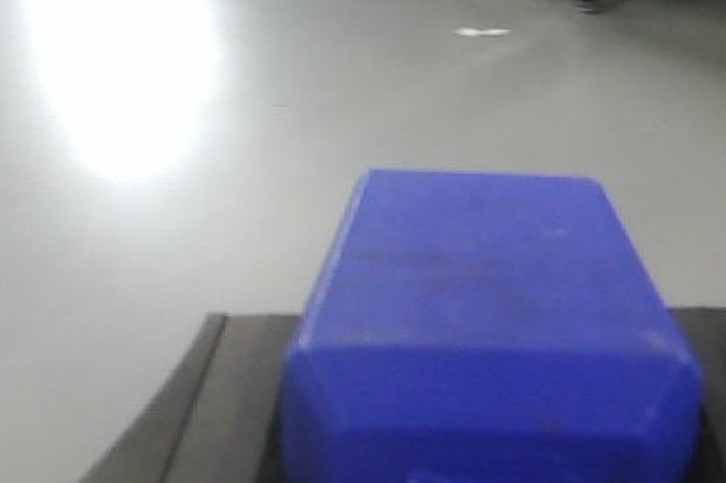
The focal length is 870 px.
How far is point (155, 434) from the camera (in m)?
0.092
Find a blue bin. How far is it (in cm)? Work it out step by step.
Pixel: (493, 394)
Edges: (283, 377), (700, 377)
Span in pixels = 700 - 283 = 417 px
True span ≈ 4.3 cm
Depth = focal length * true span / span in pixels = 870 * 4.3 / 417 = 9.0 cm
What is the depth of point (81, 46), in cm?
263.4
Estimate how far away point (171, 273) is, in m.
1.711
